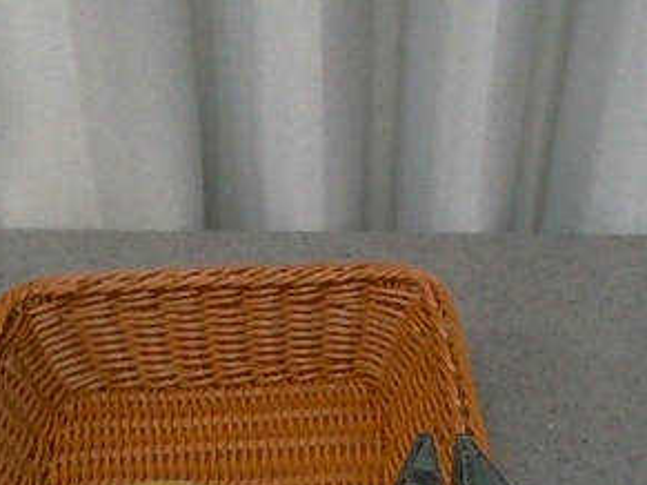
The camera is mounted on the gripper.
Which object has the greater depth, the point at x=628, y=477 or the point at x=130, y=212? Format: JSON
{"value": "point at x=130, y=212"}
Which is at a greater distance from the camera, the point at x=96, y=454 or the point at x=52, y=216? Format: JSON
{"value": "point at x=52, y=216"}
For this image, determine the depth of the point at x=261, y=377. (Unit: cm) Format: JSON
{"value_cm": 49.4}
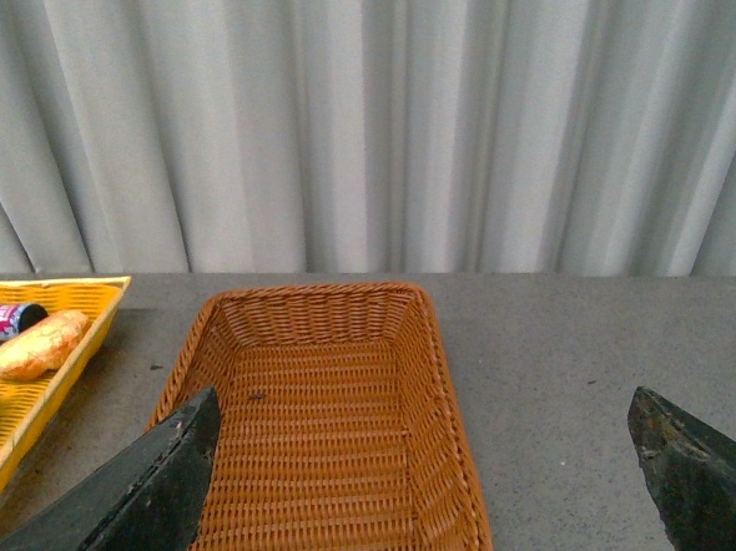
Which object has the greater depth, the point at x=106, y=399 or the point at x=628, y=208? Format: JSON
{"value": "point at x=628, y=208"}
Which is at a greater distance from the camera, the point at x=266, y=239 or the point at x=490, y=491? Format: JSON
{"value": "point at x=266, y=239"}
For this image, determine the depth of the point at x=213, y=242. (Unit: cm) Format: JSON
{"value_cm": 72.0}
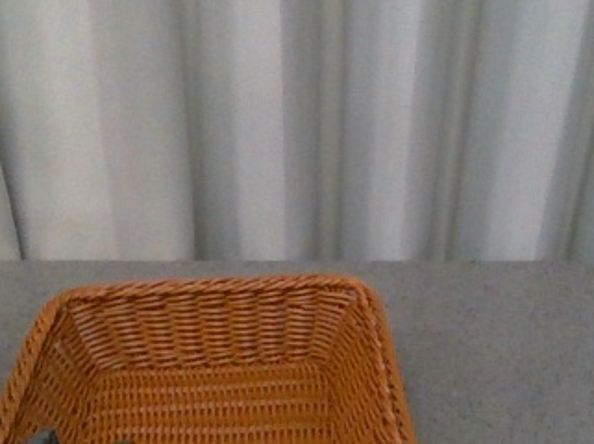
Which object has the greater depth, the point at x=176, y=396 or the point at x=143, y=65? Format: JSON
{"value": "point at x=143, y=65"}
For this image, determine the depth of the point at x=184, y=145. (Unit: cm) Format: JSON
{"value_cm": 69.6}
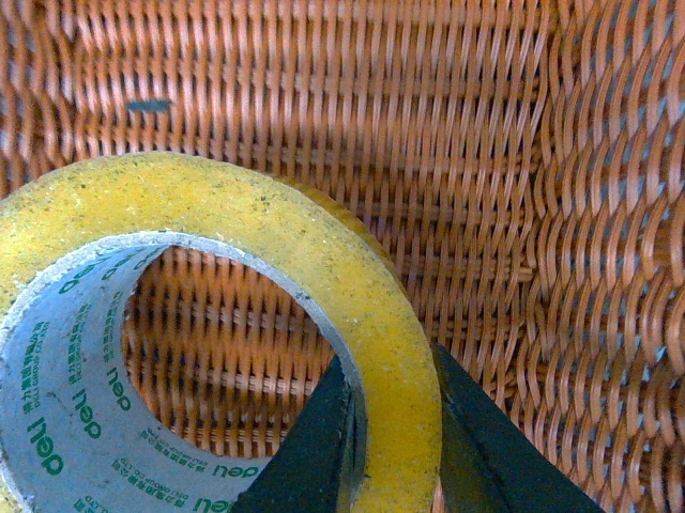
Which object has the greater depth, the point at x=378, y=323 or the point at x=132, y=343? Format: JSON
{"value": "point at x=132, y=343"}
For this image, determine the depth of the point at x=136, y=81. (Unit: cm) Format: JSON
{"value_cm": 15.1}
